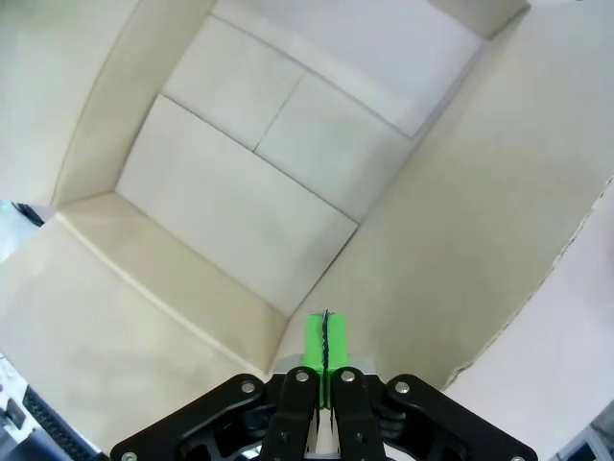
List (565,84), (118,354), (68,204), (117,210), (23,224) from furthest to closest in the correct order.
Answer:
(23,224), (117,210), (68,204), (118,354), (565,84)

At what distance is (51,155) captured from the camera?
0.762 ft

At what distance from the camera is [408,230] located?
20.5 cm

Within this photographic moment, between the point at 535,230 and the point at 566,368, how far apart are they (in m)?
0.365

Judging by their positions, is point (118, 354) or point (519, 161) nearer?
point (519, 161)

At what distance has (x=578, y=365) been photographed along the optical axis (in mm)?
330

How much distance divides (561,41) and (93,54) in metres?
0.315

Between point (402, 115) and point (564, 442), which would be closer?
point (402, 115)

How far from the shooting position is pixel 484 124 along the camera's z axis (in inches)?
6.84

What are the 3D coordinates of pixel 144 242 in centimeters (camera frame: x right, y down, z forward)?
(-16.3, 0.3, 32.0)

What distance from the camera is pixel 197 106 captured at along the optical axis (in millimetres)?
322

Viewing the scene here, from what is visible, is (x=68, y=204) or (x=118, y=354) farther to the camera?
(x=68, y=204)

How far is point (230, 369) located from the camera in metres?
0.266

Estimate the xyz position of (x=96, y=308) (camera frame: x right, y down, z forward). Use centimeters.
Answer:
(-17.1, 5.6, 24.1)

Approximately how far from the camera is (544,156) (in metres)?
0.123

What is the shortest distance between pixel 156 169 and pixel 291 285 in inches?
7.44

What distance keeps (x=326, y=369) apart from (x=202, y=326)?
7.65 inches

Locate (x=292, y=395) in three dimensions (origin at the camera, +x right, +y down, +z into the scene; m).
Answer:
(-0.005, 0.044, 0.092)

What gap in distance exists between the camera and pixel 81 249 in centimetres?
26.2

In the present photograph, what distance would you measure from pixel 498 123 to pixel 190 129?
0.920 ft

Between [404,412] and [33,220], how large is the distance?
71.2cm

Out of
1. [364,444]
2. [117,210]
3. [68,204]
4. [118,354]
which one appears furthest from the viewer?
[117,210]

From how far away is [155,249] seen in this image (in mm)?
322
